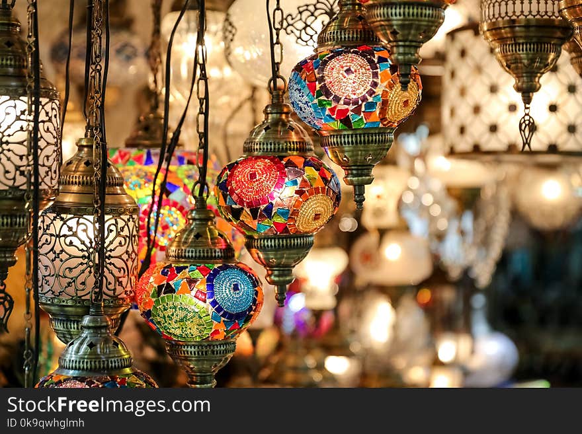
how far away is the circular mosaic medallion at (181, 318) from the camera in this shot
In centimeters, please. 182.8
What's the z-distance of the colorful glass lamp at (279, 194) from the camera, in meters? 1.830
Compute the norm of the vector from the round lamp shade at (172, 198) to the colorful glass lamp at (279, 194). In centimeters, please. 33.3
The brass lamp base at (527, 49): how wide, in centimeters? 10.4
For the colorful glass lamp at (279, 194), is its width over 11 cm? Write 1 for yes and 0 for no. 1
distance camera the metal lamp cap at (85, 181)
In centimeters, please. 190.3
